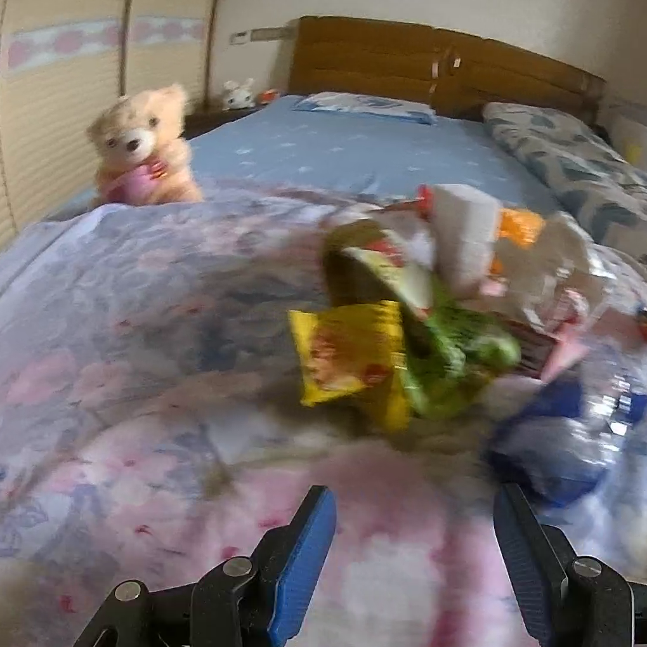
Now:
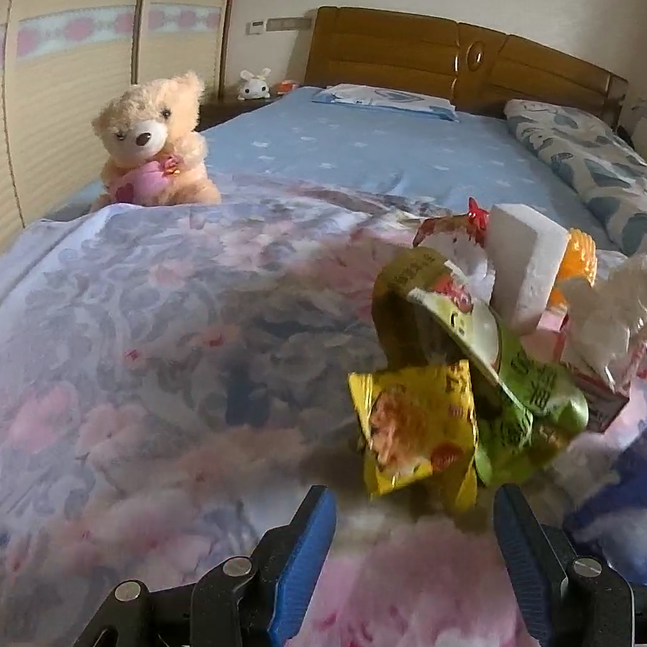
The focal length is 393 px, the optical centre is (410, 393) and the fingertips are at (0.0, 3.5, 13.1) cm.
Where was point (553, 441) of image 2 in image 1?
[481, 376]
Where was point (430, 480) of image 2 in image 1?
[363, 400]
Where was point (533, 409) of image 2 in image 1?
[461, 346]
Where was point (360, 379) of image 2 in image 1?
[303, 318]
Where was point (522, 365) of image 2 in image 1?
[453, 312]
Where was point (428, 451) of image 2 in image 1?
[359, 371]
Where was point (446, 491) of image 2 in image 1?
[375, 408]
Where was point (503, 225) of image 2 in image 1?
[441, 200]
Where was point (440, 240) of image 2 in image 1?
[386, 216]
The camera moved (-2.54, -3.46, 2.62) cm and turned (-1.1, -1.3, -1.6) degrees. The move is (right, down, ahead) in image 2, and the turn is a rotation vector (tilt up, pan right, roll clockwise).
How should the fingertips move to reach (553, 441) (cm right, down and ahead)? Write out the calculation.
Match in image 1: (481, 376)
Lens distortion: small
Corrected for the turn = (481, 376) rotated by (1.1, 1.3, 1.6) degrees = (491, 370)
Disparity in y = 370 - 441 = -71 px
Pixels from centre = 370 - 393 = -23 px
Depth = (focal length * move down - pixels from centre * move ahead) / disparity = (393 * (-3.46) - (-23) * 2.62) / (-71) = (-1359.78 - (-60.26)) / (-71) = -1299.52 / (-71) = 18.3 cm
Right of the camera: about 7.0 cm
Down from the camera: about 2.4 cm
From the fingertips = (right, down, depth) - fingertips = (7.0, 2.4, 18.3) - (0.0, 3.5, 13.1) = (7.0, -1.1, 5.2) cm
Is that point where the fingertips would close? no
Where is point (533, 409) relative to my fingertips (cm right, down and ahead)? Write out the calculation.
Match in image 1: (461, 346)
Lens distortion: small
Corrected for the turn = (461, 346) rotated by (1.1, 1.3, 1.6) degrees = (472, 340)
Disparity in y = 340 - 409 = -69 px
Pixels from centre = 340 - 393 = -53 px
Depth = (focal length * move down - pixels from centre * move ahead) / disparity = (393 * (-3.46) - (-53) * 2.62) / (-69) = (-1359.78 - (-138.86)) / (-69) = -1220.92 / (-69) = 17.7 cm
Right of the camera: about 5.7 cm
Down from the camera: about 0.7 cm
From the fingertips = (right, down, depth) - fingertips = (5.7, 0.7, 17.7) - (0.0, 3.5, 13.1) = (5.7, -2.8, 4.6) cm
Is that point where the fingertips would close? no
